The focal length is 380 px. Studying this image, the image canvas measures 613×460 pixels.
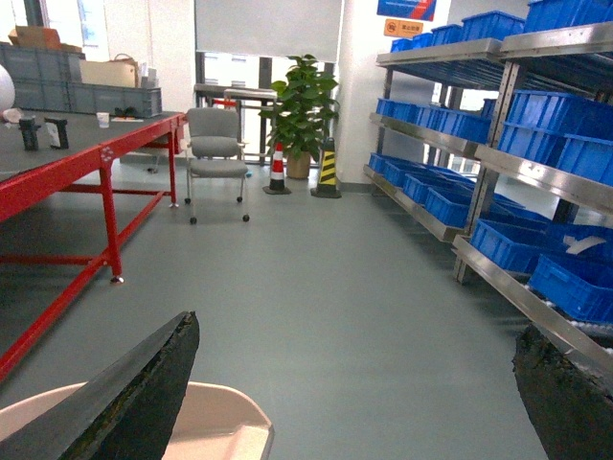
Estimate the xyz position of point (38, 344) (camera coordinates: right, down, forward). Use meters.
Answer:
(-1.224, 0.479, 1.724)

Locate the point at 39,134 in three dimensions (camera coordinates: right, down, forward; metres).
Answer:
(-1.292, -0.490, 1.825)

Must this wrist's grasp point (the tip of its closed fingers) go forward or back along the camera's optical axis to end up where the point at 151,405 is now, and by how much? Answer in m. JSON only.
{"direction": "back", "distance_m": 0.023}

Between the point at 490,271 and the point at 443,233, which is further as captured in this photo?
the point at 443,233

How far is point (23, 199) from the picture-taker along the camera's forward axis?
1323mm

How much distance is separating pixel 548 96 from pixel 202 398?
80.68 inches

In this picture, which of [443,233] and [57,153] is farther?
[443,233]

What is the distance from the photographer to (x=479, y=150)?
2213mm

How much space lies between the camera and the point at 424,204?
2.946m

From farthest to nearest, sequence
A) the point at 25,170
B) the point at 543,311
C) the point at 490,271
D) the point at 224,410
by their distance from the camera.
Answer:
the point at 490,271 > the point at 543,311 > the point at 25,170 > the point at 224,410

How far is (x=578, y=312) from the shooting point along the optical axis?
165.2 centimetres

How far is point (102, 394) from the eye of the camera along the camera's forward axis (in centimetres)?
6.9

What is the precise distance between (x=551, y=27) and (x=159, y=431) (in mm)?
2233

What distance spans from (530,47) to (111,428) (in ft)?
7.452

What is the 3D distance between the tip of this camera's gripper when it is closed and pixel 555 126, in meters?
2.029

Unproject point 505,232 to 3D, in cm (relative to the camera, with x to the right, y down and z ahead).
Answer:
(117.0, -3.3, 233.0)

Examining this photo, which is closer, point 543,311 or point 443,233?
point 543,311

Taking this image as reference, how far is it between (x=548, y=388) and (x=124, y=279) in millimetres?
2525

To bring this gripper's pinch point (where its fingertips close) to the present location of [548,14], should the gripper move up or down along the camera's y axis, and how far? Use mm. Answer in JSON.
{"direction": "up", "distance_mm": 1045}

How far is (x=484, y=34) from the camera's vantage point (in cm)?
223.5

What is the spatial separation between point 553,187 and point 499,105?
77.4 centimetres

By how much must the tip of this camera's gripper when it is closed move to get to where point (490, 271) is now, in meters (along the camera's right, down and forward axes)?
(0.944, 0.158, 1.949)

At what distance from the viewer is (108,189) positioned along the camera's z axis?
80.32 inches

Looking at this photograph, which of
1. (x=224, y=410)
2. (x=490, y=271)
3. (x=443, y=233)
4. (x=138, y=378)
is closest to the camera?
(x=138, y=378)

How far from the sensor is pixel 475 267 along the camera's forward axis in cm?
218.9

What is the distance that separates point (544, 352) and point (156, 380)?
84 mm

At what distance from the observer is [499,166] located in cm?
201.0
